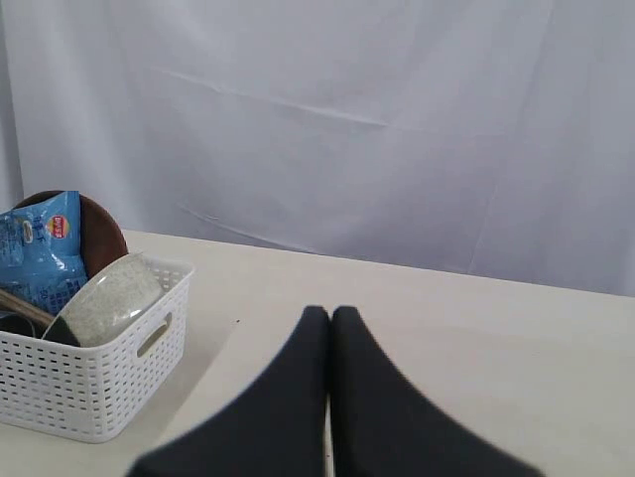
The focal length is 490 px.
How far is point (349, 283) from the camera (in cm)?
61.0
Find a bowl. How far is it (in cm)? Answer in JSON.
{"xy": [115, 297], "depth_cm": 37.9}
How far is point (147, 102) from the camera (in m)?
0.874
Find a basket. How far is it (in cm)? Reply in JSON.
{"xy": [82, 395], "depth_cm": 34.8}
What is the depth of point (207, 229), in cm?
96.2
